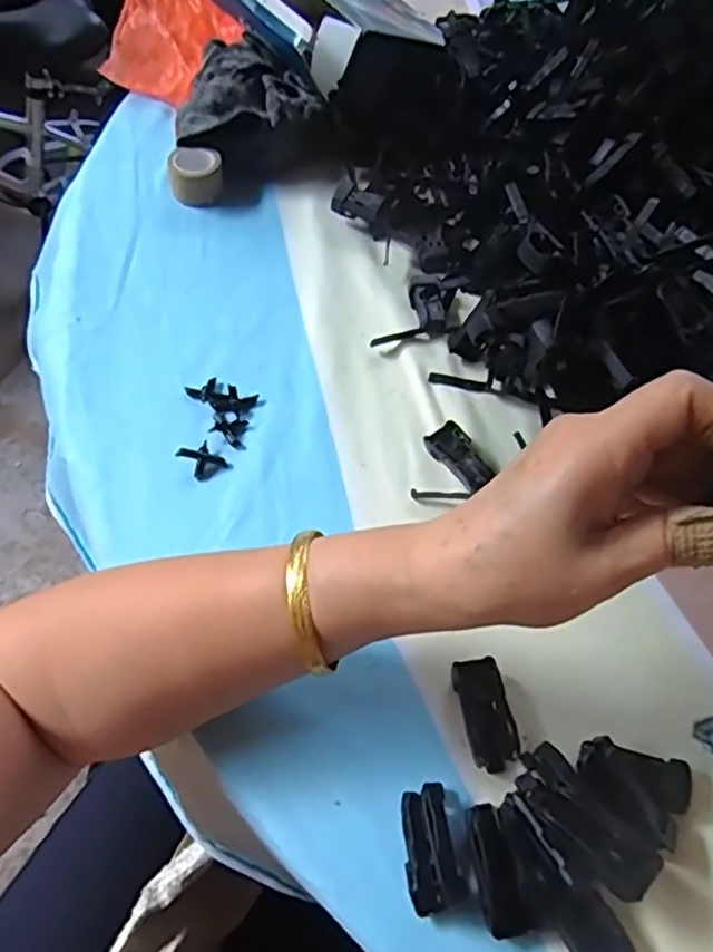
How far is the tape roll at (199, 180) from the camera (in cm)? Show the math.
Edge pixels: (195, 147), (195, 208)
Real size ≈ 4.3 cm
Size in pixels = 208 − 147 = 61 px
Focal length ≈ 710 px
Distance from the camera = focal length × real size ÷ size in pixels = 710 × 4.3 ÷ 61 = 50.0 cm
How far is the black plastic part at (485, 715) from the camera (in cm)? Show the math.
Edge pixels: (471, 660), (502, 772)
Real size ≈ 5.3 cm
Size in pixels = √((502 − 471)² + (772 − 660)²) = 116 px
Distance from the camera = focal length × real size ÷ size in pixels = 710 × 5.3 ÷ 116 = 32.4 cm
